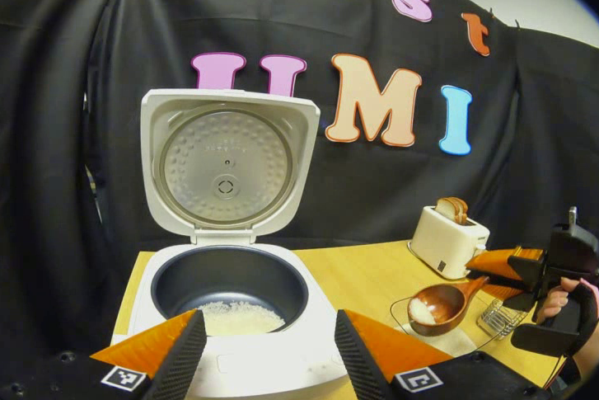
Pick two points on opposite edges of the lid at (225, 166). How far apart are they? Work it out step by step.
Physical size ≈ 22.3 cm
Opposite edges: (142, 166), (308, 166)
Size in pixels = 308 − 142 = 166 px
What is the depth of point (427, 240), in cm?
64.5
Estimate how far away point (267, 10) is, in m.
0.543
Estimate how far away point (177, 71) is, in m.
0.573
